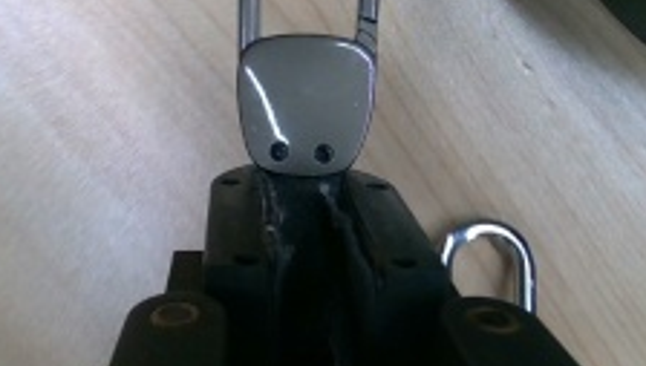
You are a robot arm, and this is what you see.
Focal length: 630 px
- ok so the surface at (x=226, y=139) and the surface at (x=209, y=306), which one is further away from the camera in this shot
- the surface at (x=226, y=139)
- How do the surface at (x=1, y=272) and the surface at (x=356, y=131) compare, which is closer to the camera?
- the surface at (x=356, y=131)
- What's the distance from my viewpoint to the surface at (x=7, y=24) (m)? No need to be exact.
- 0.12 m
